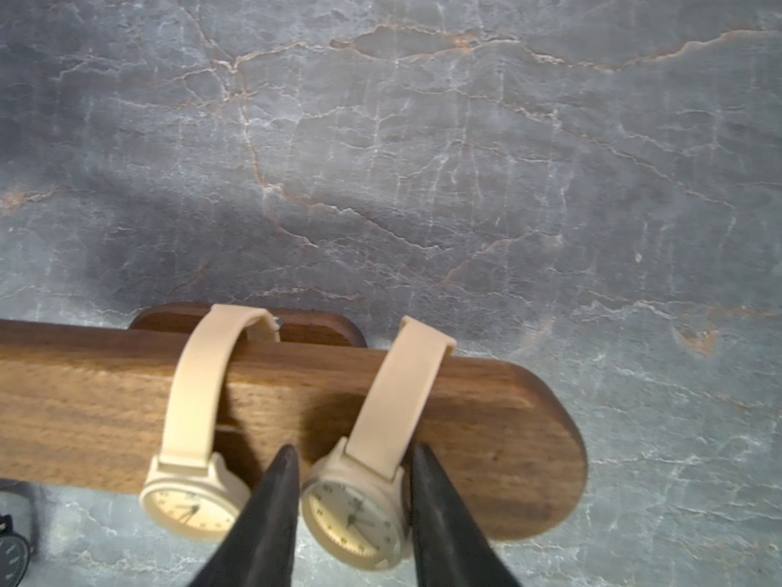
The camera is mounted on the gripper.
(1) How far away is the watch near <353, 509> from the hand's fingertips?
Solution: around 9 mm
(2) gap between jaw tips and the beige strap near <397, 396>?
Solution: around 24 mm
